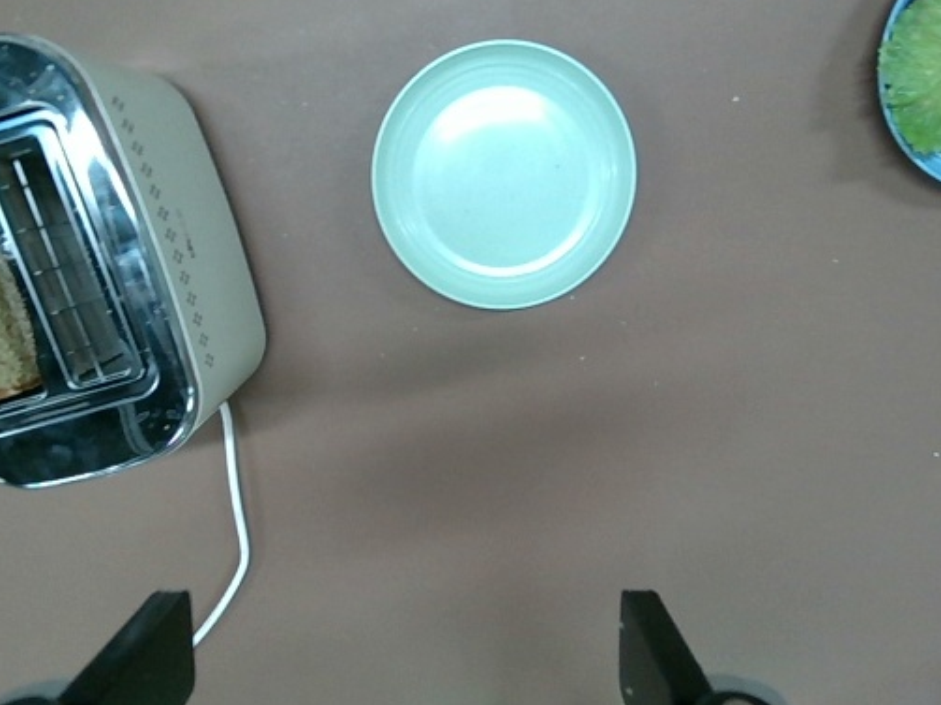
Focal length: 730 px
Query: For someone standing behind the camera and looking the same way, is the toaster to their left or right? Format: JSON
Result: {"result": "left"}
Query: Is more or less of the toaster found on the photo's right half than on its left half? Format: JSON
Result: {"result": "less"}
